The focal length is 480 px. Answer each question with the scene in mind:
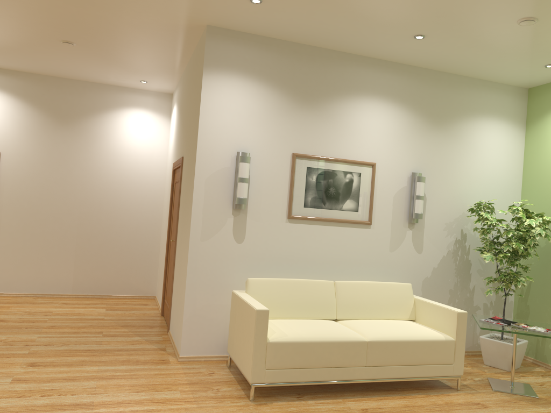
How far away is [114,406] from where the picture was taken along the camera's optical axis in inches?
139

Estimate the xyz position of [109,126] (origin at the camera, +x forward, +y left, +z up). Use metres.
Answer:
(7.50, 2.61, 1.26)

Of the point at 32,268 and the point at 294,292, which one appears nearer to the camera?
the point at 294,292

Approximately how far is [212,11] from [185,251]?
2.36 metres

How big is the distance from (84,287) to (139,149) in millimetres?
2322

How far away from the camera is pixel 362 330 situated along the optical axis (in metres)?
4.38

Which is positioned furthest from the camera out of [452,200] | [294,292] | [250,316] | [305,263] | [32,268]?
[32,268]

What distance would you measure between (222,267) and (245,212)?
1.97ft

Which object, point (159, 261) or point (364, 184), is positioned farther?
point (159, 261)

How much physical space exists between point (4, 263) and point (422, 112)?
20.4ft

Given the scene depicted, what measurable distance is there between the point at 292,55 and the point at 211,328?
9.67 ft

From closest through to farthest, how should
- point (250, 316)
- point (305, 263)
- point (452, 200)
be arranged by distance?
point (250, 316) → point (305, 263) → point (452, 200)

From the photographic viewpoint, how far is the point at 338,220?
520cm

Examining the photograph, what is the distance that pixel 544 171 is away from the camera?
5.70m

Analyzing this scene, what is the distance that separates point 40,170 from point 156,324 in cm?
310

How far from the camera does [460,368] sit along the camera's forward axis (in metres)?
4.47

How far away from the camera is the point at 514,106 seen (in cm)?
596

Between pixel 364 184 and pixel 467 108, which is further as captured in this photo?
pixel 467 108

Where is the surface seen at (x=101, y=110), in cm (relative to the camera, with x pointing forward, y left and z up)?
(747, 272, 150)

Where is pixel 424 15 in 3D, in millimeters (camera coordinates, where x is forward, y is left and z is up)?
(4181, -1304, 1671)

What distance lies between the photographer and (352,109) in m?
5.27

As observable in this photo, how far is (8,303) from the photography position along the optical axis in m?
6.61

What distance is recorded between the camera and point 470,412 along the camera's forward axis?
395cm
